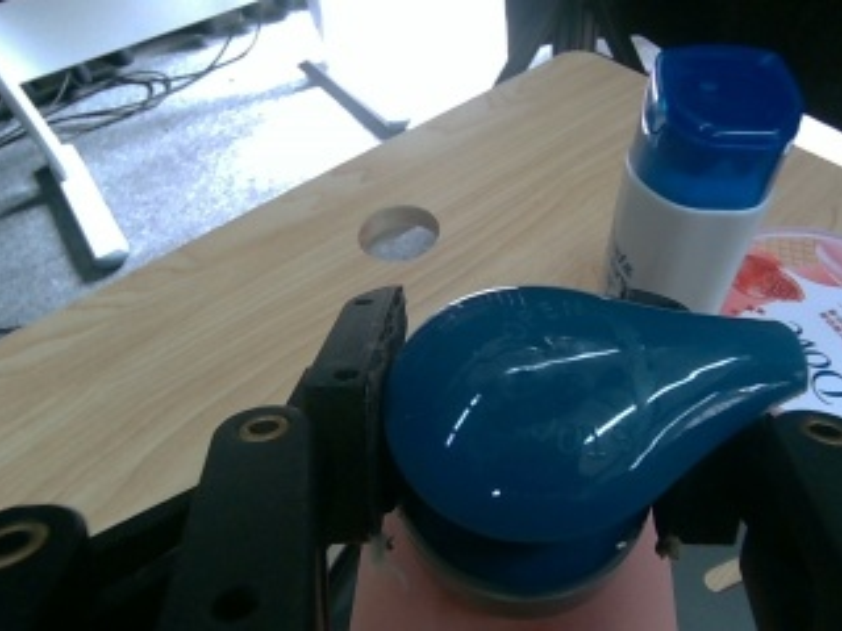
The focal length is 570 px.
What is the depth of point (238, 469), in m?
0.065
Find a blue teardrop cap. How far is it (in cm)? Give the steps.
Pixel: (564, 393)
Endpoints: (385, 414), (761, 414)
Apparent size = 761 − 385 = 376 px
Actual size ≈ 5.0 cm
Distance = focal length × actual size ÷ apparent size = 570 × 5.0 ÷ 376 = 7.6 cm
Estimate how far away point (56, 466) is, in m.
0.267
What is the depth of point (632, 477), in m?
0.070
